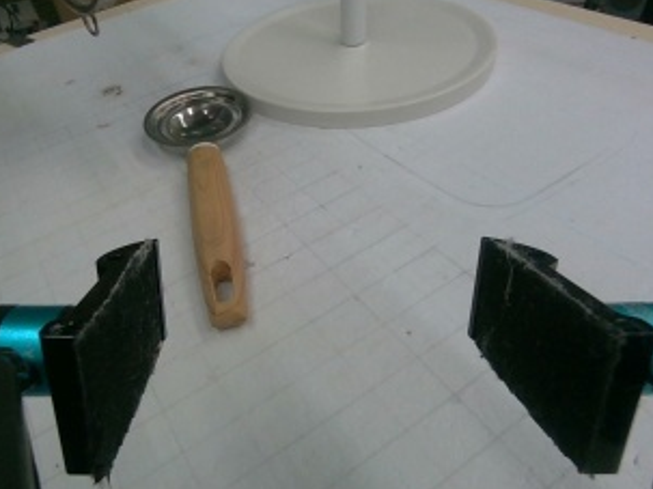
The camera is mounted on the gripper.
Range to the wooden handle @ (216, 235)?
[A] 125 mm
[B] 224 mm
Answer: B
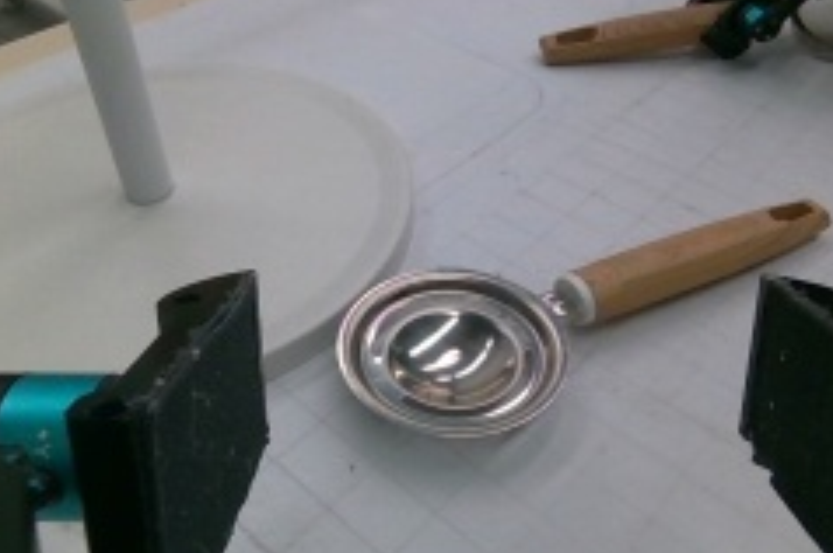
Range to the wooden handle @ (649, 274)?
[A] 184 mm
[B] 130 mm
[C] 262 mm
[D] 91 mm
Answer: C
